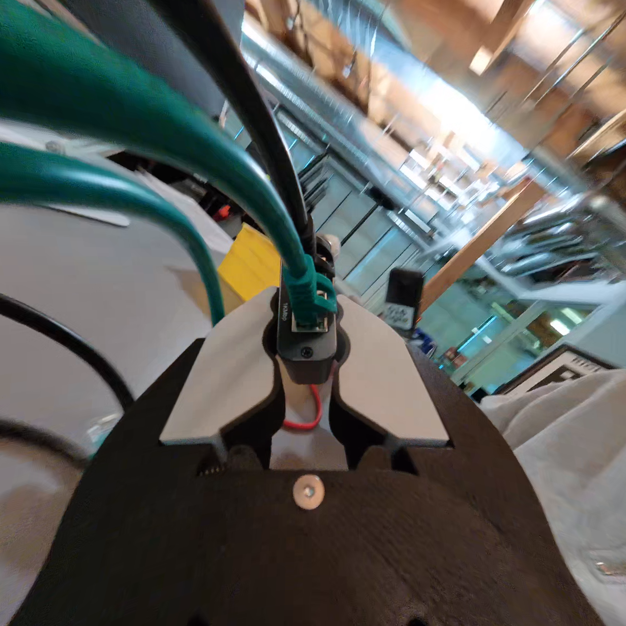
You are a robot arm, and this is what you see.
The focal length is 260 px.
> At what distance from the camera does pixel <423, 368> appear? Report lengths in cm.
8 centimetres
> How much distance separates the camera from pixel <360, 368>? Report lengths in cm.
8 centimetres
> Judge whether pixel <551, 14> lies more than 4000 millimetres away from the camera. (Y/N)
N
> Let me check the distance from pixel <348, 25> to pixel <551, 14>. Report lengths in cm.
161 centimetres
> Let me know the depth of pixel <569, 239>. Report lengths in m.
2.33 metres
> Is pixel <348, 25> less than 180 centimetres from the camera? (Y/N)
N
